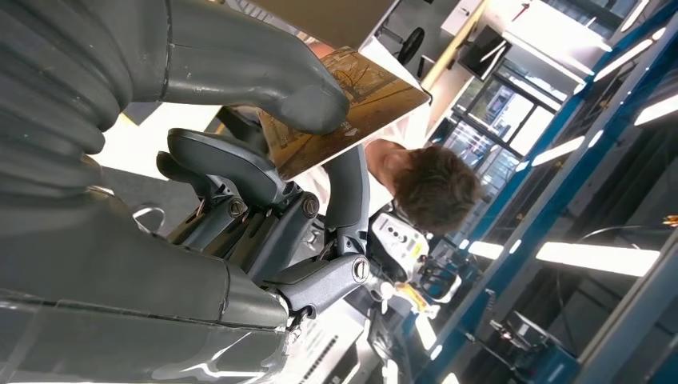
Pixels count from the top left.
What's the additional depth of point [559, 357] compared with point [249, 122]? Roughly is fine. 75 cm
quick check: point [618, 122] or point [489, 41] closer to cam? point [489, 41]
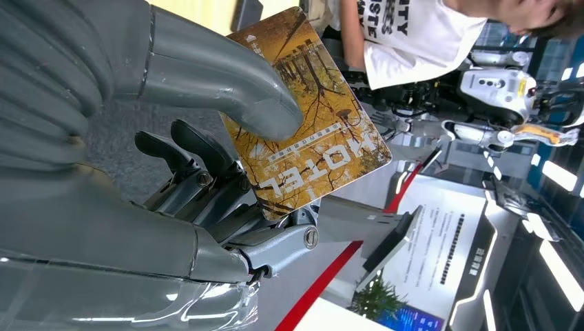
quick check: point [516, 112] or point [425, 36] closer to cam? point [425, 36]
